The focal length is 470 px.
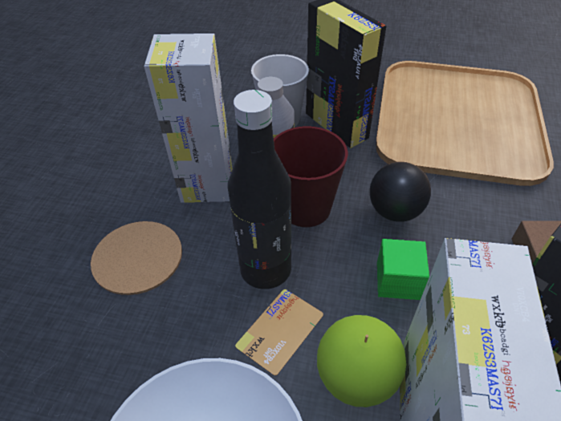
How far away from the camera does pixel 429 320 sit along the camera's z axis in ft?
1.16

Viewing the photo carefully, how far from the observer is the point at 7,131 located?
2.383ft

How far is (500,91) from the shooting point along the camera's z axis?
0.77 metres

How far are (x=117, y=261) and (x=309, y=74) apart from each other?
37.0cm

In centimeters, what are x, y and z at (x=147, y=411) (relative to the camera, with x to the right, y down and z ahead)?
(-11.9, 18.1, 42.3)

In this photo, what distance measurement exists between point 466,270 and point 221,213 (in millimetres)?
358

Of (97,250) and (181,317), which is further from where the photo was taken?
(97,250)

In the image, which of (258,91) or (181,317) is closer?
(258,91)

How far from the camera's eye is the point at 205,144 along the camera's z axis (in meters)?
0.55

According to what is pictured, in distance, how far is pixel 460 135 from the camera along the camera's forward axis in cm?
69.6

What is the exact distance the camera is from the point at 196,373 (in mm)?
437

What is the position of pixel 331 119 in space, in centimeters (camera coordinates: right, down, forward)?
(7.5, -13.3, 69.3)

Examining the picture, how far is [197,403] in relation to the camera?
1.436 feet

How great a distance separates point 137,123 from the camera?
73.4 cm

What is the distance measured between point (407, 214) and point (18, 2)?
944mm

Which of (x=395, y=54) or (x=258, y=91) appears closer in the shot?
(x=258, y=91)

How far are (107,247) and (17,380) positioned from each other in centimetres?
16.8
